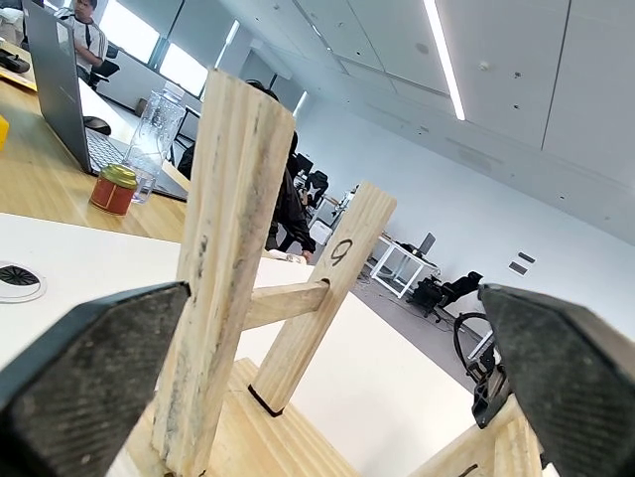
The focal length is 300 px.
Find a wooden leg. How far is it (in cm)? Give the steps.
Pixel: (347, 250)
Endpoints: (263, 405), (380, 190)
Size in pixels = sqrt((380 - 263)^2 + (405 - 190)^2) = 245 px
Actual size: about 20.4 cm
Depth = focal length * actual size / size in pixels = 300 * 20.4 / 245 = 25.0 cm
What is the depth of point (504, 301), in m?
0.08
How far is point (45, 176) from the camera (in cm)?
45.1
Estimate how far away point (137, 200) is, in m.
0.56
